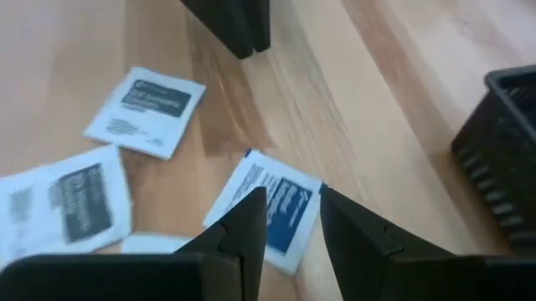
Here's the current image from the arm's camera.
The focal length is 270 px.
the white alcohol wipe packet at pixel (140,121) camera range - 0.162 meters
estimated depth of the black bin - 0.134 meters
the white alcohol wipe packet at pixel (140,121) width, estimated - 0.053 meters
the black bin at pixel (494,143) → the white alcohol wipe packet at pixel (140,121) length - 0.192 meters
